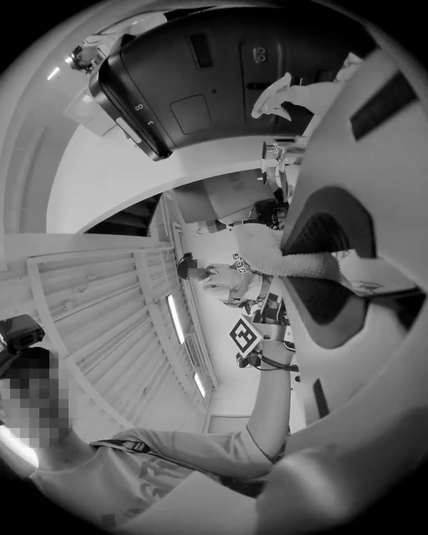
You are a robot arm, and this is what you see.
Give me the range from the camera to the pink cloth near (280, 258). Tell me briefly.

Around 0.10m.

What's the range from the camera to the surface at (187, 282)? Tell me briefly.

Its depth is about 3.59m.

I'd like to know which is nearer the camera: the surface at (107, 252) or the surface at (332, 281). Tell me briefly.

Going with the surface at (332, 281).

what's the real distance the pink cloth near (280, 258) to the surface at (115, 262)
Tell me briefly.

Looks like 2.40m.

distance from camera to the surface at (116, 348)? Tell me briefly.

I'd say 1.41m.

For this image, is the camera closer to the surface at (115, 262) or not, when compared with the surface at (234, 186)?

no

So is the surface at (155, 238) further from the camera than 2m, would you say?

yes

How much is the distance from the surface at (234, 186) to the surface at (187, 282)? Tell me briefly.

3.13m or so.

